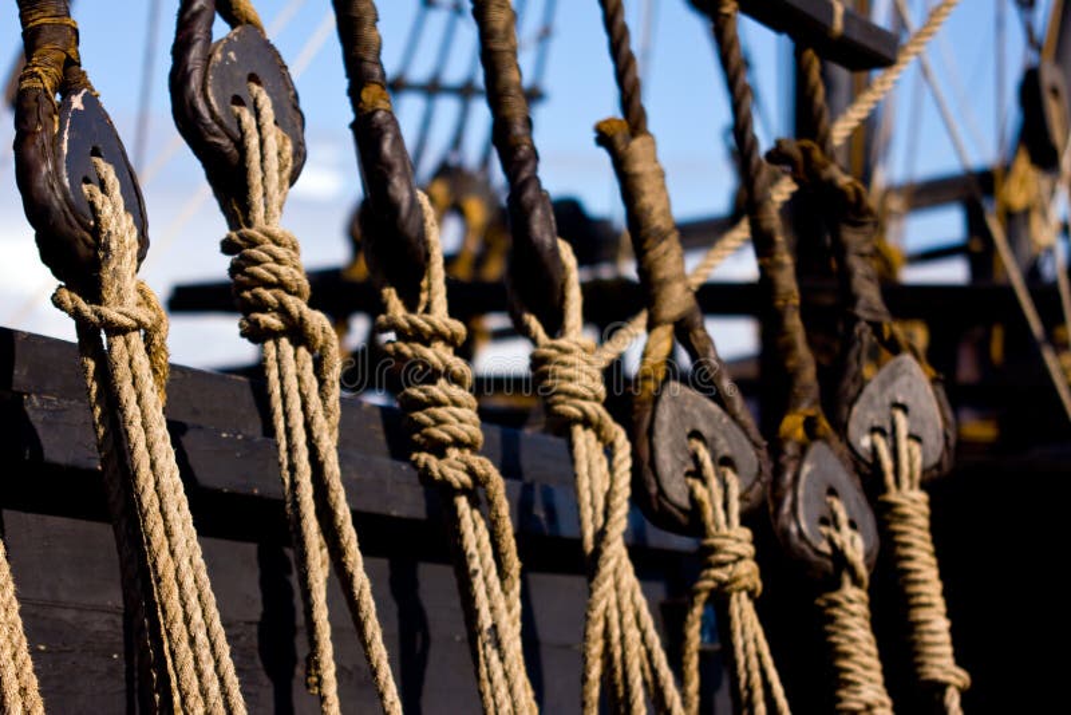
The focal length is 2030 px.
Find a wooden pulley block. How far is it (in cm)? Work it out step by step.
Location: (67, 177)
Opposite edges: (52, 98), (85, 279)
Span in pixels = sqrt((85 - 52)^2 + (279 - 98)^2) = 184 px
Actual span ≈ 17.7 cm
Distance = focal length * actual span / span in pixels = 2030 * 17.7 / 184 = 195.3 cm
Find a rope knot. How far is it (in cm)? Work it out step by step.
Location: (273, 288)
Opposite edges: (241, 229), (312, 351)
Span in pixels = sqrt((312 - 241)^2 + (351 - 229)^2) = 141 px
Actual span ≈ 14.3 cm
Distance = focal length * actual span / span in pixels = 2030 * 14.3 / 141 = 205.9 cm
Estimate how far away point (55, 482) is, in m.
2.07
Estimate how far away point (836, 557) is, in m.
2.43
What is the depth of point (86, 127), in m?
2.00
